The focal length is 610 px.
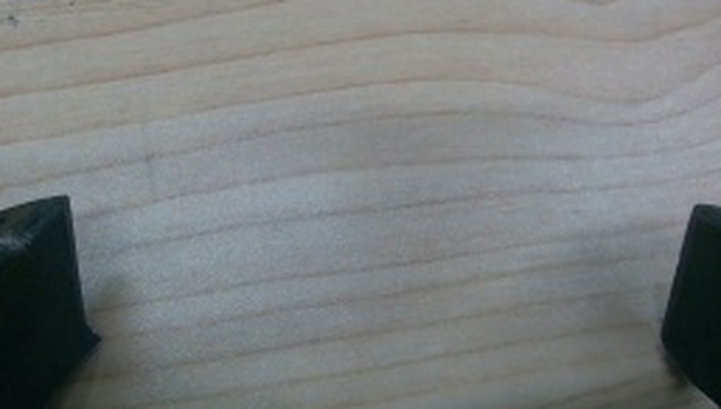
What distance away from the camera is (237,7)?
0.411ft

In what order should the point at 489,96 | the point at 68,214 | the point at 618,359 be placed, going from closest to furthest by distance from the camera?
the point at 68,214 < the point at 618,359 < the point at 489,96

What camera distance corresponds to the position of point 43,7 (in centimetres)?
12.1

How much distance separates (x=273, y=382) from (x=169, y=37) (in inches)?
2.81

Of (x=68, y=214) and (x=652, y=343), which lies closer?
(x=68, y=214)

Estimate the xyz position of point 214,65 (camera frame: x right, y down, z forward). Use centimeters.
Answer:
(-2.9, -2.7, 11.9)

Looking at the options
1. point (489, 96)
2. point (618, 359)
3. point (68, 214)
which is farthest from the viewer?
point (489, 96)

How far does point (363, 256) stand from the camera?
0.105 metres

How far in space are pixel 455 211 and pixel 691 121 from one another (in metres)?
0.051

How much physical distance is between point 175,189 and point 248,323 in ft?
0.092

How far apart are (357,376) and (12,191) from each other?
69mm

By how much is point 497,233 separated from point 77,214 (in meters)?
0.074

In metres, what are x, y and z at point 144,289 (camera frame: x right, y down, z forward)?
(-0.036, 0.014, 0.099)

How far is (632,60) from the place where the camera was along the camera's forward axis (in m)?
0.126

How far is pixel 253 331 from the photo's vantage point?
0.321ft

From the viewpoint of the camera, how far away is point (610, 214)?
111mm

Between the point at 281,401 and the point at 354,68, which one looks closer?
the point at 281,401

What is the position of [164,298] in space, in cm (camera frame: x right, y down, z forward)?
(-3.3, 1.6, 9.9)

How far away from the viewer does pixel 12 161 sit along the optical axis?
0.350 feet

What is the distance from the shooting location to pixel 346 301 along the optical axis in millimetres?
101

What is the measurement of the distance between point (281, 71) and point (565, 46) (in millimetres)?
58

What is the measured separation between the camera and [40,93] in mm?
113

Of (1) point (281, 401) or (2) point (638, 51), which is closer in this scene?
(1) point (281, 401)
